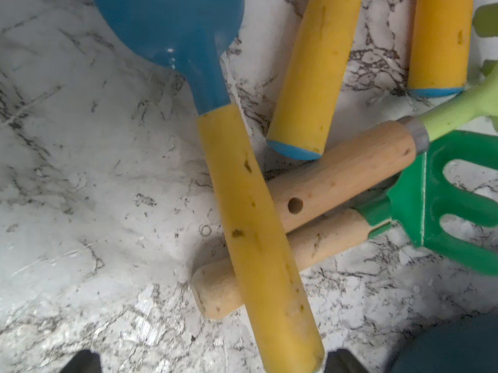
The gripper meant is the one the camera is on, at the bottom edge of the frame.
- Report fingertip-to-yellow handle at (269, 279) range. (in millimeters) Leave out the unit.
= 37
